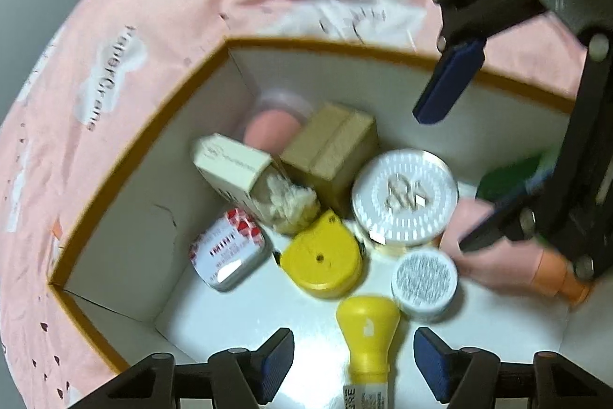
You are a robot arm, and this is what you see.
[INFO] width (the small white jar at column 424, row 278): 3.9 cm
[INFO] measured distance the box at column 133, row 183 to the yellow tape measure at column 321, row 263: 13.6 cm
[INFO] estimated depth of the cream carton at column 238, row 169: 20.8 cm
[INFO] the round silver tin at column 406, row 195 ↔ the yellow bottle at column 369, row 342 distance: 9.8 cm
[INFO] depth at the box at column 133, row 183: 18.9 cm
[INFO] Euclidean distance the small white jar at column 424, row 278 to the cardboard block at column 330, row 151: 9.8 cm
